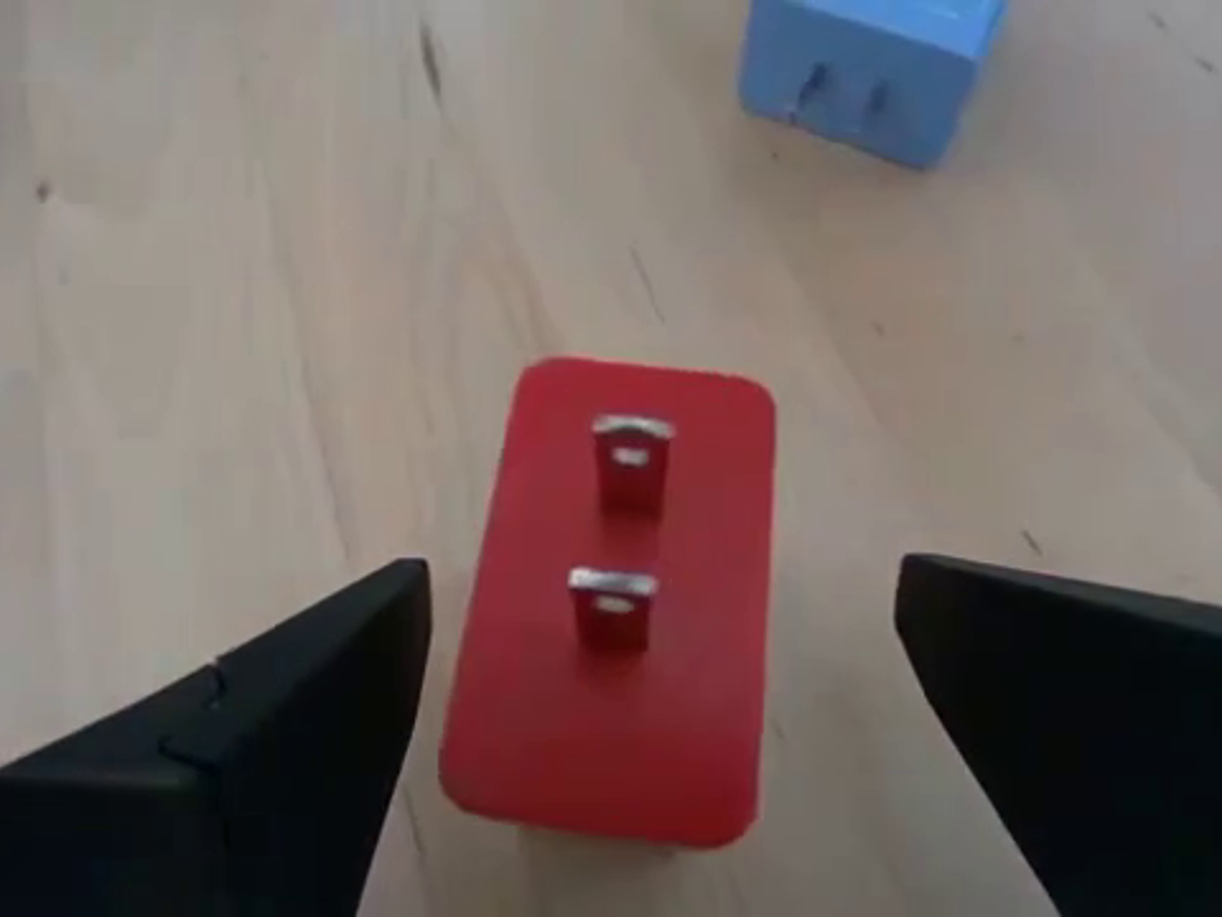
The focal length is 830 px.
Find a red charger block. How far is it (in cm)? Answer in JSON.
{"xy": [609, 678], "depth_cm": 7.4}
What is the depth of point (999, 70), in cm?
18.8
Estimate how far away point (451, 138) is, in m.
0.181
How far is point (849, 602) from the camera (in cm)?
13.3
